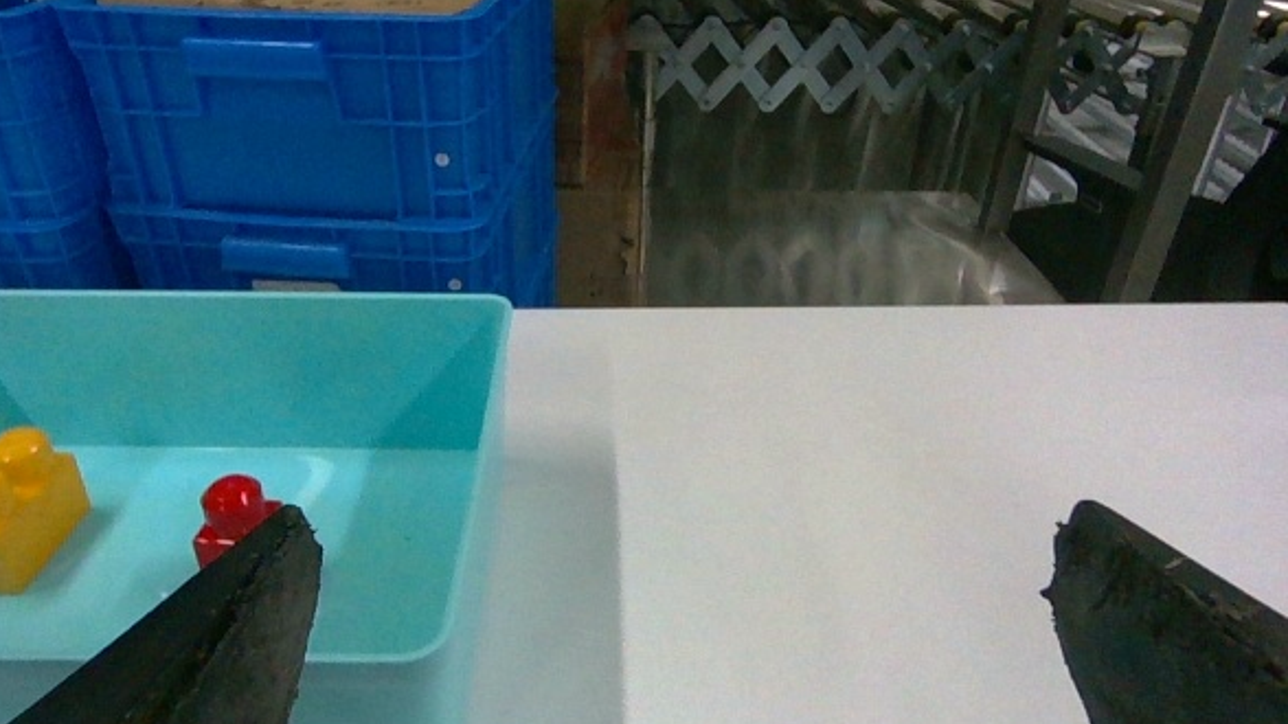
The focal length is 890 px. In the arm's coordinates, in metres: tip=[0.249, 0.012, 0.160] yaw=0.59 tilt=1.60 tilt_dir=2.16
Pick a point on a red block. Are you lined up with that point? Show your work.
Red block: at (231, 512)
Going straight down, the gripper lands: below the image
Error right in the image: about -0.171 m
Error up in the image: about 0.221 m
Image right, in the arm's axes = (cos(yaw), sin(yaw)) = (cos(0.59), sin(0.59)) = (0.831, 0.556)
Image up, in the arm's axes = (-sin(yaw), cos(yaw)) = (-0.556, 0.831)
Move = error right * image right + error up * image up = -0.171 * (0.831, 0.556) + 0.221 * (-0.556, 0.831) = (-0.265, 0.089) m
Goal = tip + move = (0.249, 0.012) + (-0.265, 0.089) = (-0.016, 0.101) m
Distance to move = sqrt((-0.265)^2 + 0.089^2) = 0.280 m
Lined up (within 0.02 m)? 0.280 >= 0.02, so no
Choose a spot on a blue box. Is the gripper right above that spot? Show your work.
Blue box: at (422, 494)
Going straight down, the gripper lands: below the image
Error right in the image: about -0.105 m
Error up in the image: about 0.295 m
Image right, in the arm's axes = (cos(yaw), sin(yaw)) = (cos(0.59), sin(0.59)) = (0.831, 0.556)
Image up, in the arm's axes = (-sin(yaw), cos(yaw)) = (-0.556, 0.831)
Move = error right * image right + error up * image up = -0.105 * (0.831, 0.556) + 0.295 * (-0.556, 0.831) = (-0.251, 0.187) m
Goal = tip + move = (0.249, 0.012) + (-0.251, 0.187) = (-0.002, 0.199) m
Distance to move = sqrt((-0.251)^2 + 0.187^2) = 0.313 m
Lined up (within 0.02 m)? 0.313 >= 0.02, so no
